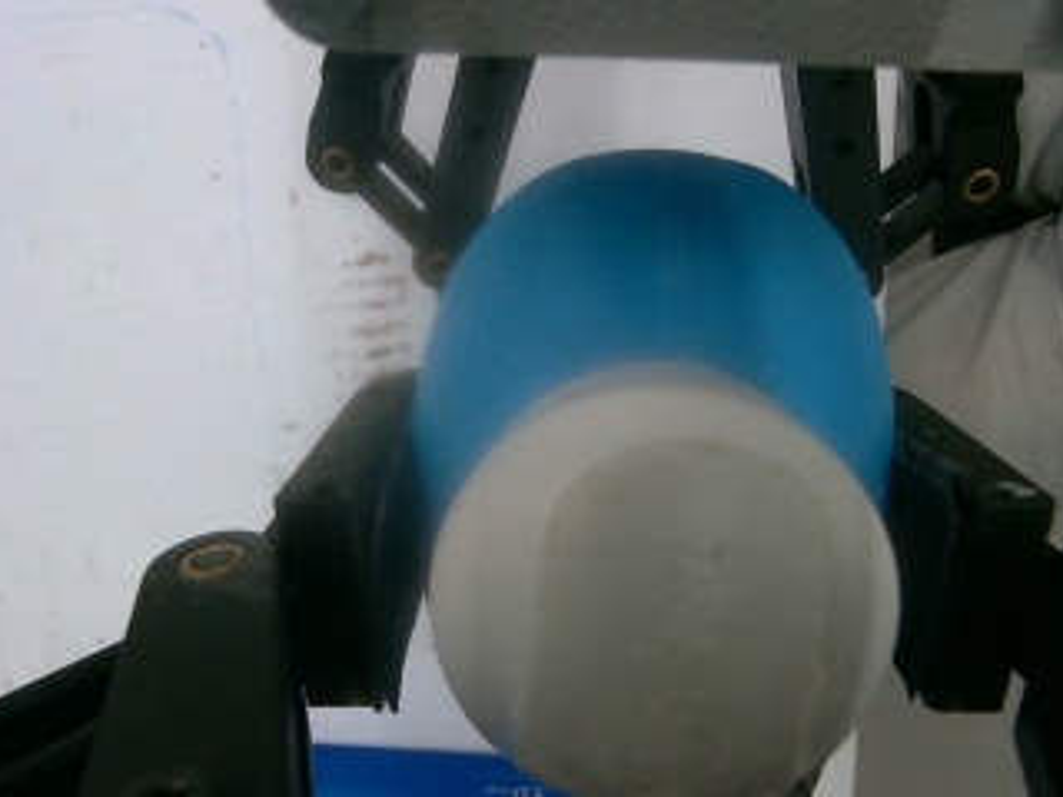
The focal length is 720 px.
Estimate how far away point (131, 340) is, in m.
0.362
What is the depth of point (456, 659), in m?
0.066
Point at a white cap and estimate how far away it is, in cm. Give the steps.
Location: (669, 606)
Opposite edges: (433, 579), (895, 579)
Span in pixels = 895 - 433 = 462 px
Real span ≈ 4.1 cm
Distance = focal length · real span / span in pixels = 720 · 4.1 / 462 = 6.4 cm
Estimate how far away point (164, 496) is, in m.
0.376
